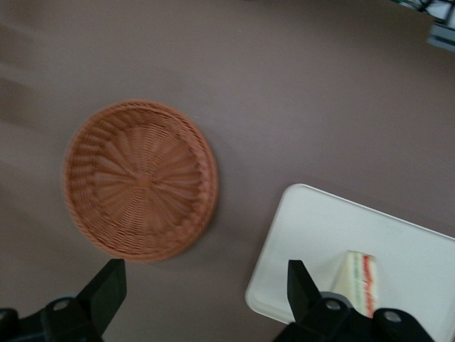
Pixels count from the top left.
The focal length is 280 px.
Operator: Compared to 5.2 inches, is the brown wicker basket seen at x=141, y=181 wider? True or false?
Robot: True.
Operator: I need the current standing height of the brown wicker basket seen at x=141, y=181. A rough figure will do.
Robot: I'd say 2 inches.
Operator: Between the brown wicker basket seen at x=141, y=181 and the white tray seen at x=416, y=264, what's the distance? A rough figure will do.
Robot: 21 inches
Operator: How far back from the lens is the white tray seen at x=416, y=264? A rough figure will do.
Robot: It's about 20 inches away.
